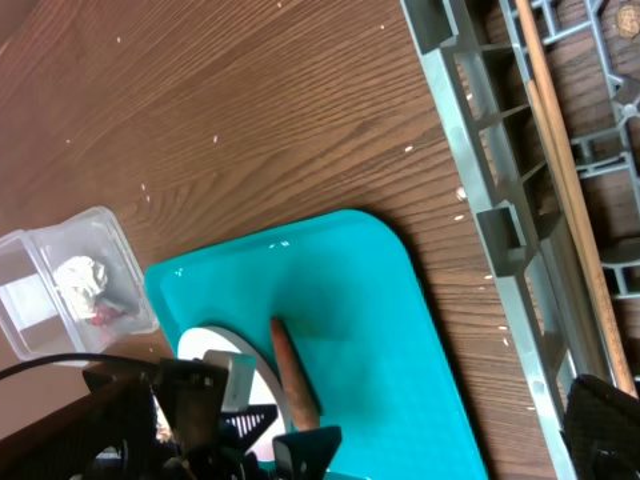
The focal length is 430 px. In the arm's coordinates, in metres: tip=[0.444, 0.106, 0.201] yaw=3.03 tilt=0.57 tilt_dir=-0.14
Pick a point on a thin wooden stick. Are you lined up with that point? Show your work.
Thin wooden stick: at (544, 99)
Spot straight below the gripper: (509, 225)
Error right in the image ≈ -0.006 m (measured parallel to the ground, though from here the point appears right of the landing spot)
Error up in the image ≈ 0.047 m
Image right, in the arm's axes = (cos(yaw), sin(yaw)) = (cos(3.03), sin(3.03)) = (-0.994, 0.111)
Image up, in the arm's axes = (-sin(yaw), cos(yaw)) = (-0.111, -0.994)
Move = error right × image right + error up × image up = -0.006 × (-0.994, 0.111) + 0.047 × (-0.111, -0.994) = (0.001, -0.047) m
New position = tip + move = (0.444, 0.106) + (0.001, -0.047) = (0.445, 0.059) m
Length of the move = √(0.001² + (-0.047)²) = 0.047 m
Lined up (within 0.02 m)? 0.047 ≥ 0.02, so no
